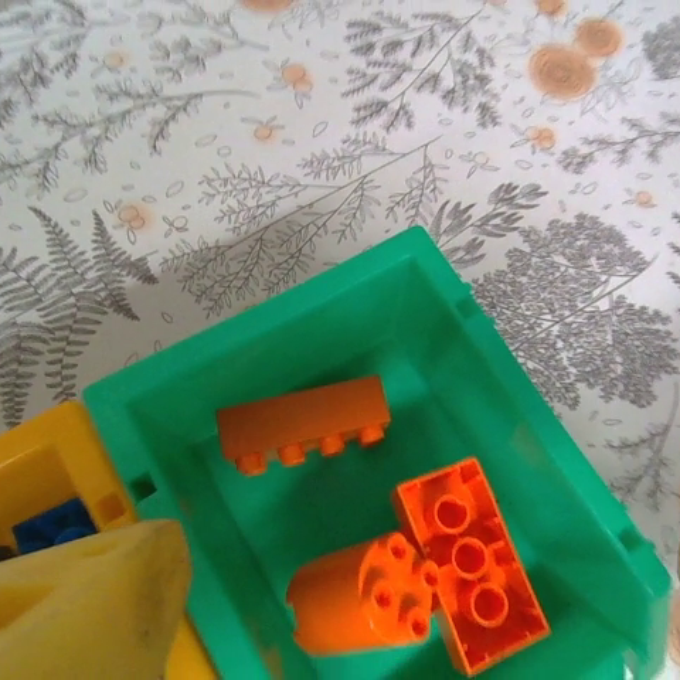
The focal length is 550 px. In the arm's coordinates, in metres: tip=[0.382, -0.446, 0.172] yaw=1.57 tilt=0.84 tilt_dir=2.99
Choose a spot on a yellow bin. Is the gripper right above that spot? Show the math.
Yellow bin: pixel (14, 468)
Spot straight below the gripper: (389, 550)
Offset right in the image ≈ -0.108 m
Offset up in the image ≈ 0.023 m
Image right, in the arm's axes = (cos(yaw), sin(yaw)) = (cos(1.57), sin(1.57)) = (0.001, 1.000)
Image up, in the arm's axes = (-sin(yaw), cos(yaw)) = (-1.000, 0.001)
Move = offset right · image right + offset up · image up = -0.108 · (0.001, 1.000) + 0.023 · (-1.000, 0.001) = (-0.023, -0.108) m
New position = tip + move = (0.382, -0.446) + (-0.023, -0.108) = (0.359, -0.554) m
Length of the move = √((-0.023)² + (-0.108)²) = 0.110 m
Lined up (within 0.02 m)? 0.110 ≥ 0.02, so no
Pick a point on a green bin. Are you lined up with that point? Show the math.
Green bin: pixel (529, 425)
Spot straight below the gripper: (389, 550)
Offset right in the image ≈ 0.043 m
Offset up in the image ≈ 0.037 m
Image right, in the arm's axes = (cos(yaw), sin(yaw)) = (cos(1.57), sin(1.57)) = (0.001, 1.000)
Image up, in the arm's axes = (-sin(yaw), cos(yaw)) = (-1.000, 0.001)
Move = offset right · image right + offset up · image up = 0.043 · (0.001, 1.000) + 0.037 · (-1.000, 0.001) = (-0.037, 0.043) m
New position = tip + move = (0.382, -0.446) + (-0.037, 0.043) = (0.345, -0.403) m
Length of the move = √((-0.037)² + 0.043²) = 0.057 m
Lined up (within 0.02 m)? 0.057 ≥ 0.02, so no
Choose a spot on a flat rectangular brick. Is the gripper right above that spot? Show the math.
Flat rectangular brick: pixel (471, 560)
Spot straight below the gripper: (389, 550)
Offset right in the image ≈ 0.030 m
Offset up in the image ≈ -0.003 m
Image right, in the arm's axes = (cos(yaw), sin(yaw)) = (cos(1.57), sin(1.57)) = (0.001, 1.000)
Image up, in the arm's axes = (-sin(yaw), cos(yaw)) = (-1.000, 0.001)
Move = offset right · image right + offset up · image up = 0.030 · (0.001, 1.000) + (-0.003) · (-1.000, 0.001) = (0.003, 0.030) m
New position = tip + move = (0.382, -0.446) + (0.003, 0.030) = (0.385, -0.416) m
Length of the move = √(0.003² + 0.030²) = 0.030 m
Lined up (within 0.02 m)? 0.030 ≥ 0.02, so no
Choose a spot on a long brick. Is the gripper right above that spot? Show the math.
Long brick: pixel (305, 425)
Spot straight below the gripper: (389, 550)
Offset right in the image ≈ -0.030 m
Offset up in the image ≈ 0.045 m
Image right, in the arm's axes = (cos(yaw), sin(yaw)) = (cos(1.57), sin(1.57)) = (0.001, 1.000)
Image up, in the arm's axes = (-sin(yaw), cos(yaw)) = (-1.000, 0.001)
Move = offset right · image right + offset up · image up = -0.030 · (0.001, 1.000) + 0.045 · (-1.000, 0.001) = (-0.045, -0.030) m
New position = tip + move = (0.382, -0.446) + (-0.045, -0.030) = (0.337, -0.476) m
Length of the move = √((-0.045)² + (-0.030)²) = 0.054 m
Lined up (within 0.02 m)? 0.054 ≥ 0.02, so no
